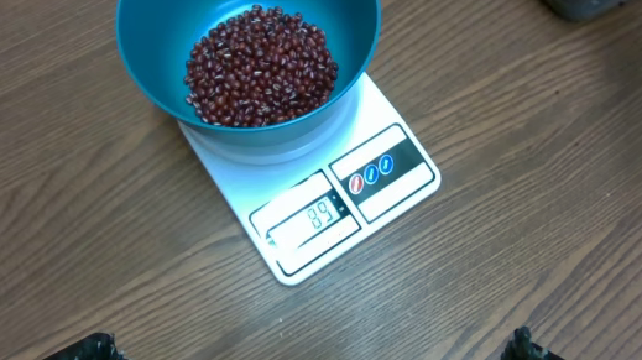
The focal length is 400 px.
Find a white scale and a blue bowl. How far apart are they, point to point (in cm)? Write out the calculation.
White scale: pixel (318, 193), depth ≈ 31.1 cm
Blue bowl: pixel (163, 17), depth ≈ 28.9 cm
Gap across the image ≈ 16.9 cm
Depth gap = 31.1 − 28.9 = 2.2 cm
Straight-line distance = √(gap across the image² + depth gap²) = √(16.9² + 2.2²) = 17.0 cm
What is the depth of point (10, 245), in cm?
31.8
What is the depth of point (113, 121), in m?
0.347
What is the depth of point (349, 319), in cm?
30.6
